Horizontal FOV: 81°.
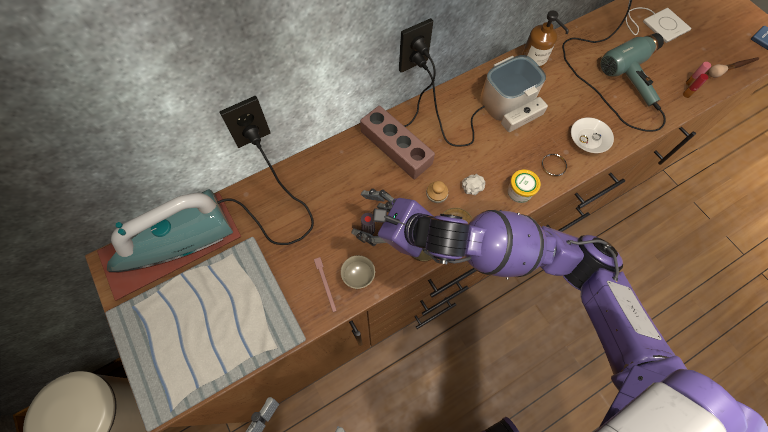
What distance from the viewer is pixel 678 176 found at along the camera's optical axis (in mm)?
2059

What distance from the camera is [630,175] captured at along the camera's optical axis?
5.181ft

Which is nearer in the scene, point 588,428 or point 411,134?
point 411,134

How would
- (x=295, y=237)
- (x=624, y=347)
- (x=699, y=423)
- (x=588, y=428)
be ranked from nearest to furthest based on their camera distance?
(x=699, y=423), (x=624, y=347), (x=295, y=237), (x=588, y=428)

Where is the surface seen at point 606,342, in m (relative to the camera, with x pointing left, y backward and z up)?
(-0.378, -0.765, -0.215)

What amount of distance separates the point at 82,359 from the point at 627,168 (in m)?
1.875

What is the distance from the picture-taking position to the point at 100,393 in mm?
1315

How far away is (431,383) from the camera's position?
1689mm

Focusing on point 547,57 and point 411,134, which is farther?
point 547,57

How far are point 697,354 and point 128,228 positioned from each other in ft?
6.516

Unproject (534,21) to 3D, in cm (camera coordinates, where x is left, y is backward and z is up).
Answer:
(-42.2, -126.5, 54.6)

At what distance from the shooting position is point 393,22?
3.167ft

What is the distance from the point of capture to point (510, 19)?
1193 millimetres

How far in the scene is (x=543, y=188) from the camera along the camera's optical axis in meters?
1.123

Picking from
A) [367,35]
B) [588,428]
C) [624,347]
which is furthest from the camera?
[588,428]

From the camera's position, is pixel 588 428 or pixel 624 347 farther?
pixel 588 428

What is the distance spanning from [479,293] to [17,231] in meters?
1.482

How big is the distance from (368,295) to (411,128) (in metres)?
0.460

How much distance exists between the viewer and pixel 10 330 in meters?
1.146

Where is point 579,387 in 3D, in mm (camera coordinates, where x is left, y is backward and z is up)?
(-733, -1690, -643)

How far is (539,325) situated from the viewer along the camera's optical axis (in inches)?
70.09

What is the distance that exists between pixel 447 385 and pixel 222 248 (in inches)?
41.19

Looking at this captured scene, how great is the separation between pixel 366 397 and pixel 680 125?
1.335 metres
